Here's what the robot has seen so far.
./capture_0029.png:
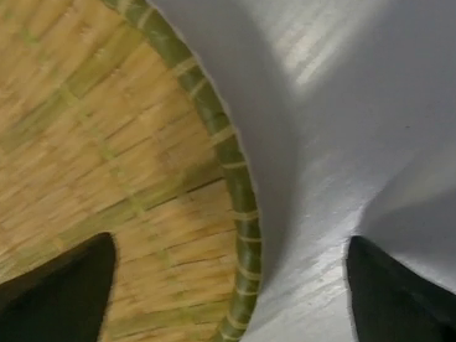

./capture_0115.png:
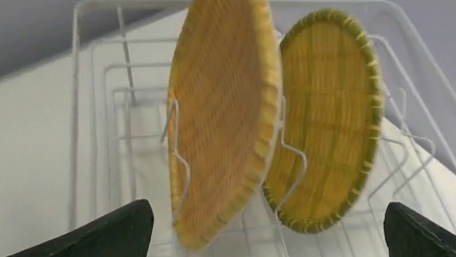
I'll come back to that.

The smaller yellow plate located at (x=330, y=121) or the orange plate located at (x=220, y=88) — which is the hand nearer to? orange plate
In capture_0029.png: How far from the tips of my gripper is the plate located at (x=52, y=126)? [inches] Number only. 3.1
